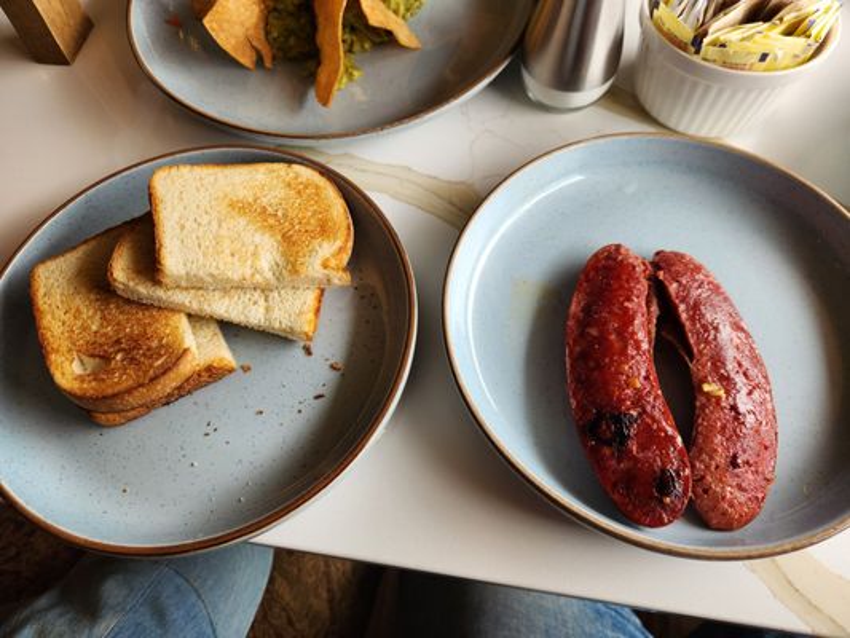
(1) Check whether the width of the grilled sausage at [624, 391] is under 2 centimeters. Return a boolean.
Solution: False
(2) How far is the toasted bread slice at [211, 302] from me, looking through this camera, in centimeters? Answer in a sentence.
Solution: The camera is separated from the toasted bread slice at [211, 302] by 51.7 centimeters.
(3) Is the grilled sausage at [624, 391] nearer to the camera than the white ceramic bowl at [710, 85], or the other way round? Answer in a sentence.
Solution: Depth-wise, of the white ceramic bowl at [710, 85] and the grilled sausage at [624, 391], the nearer is the grilled sausage.
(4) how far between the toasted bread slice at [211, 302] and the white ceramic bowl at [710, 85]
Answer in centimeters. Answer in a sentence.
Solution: The actual distance between the toasted bread slice at [211, 302] and the white ceramic bowl at [710, 85] is close to 31.0 centimeters.
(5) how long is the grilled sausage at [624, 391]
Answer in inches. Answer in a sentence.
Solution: The estimated length of the grilled sausage at [624, 391] is 5.4 inches.
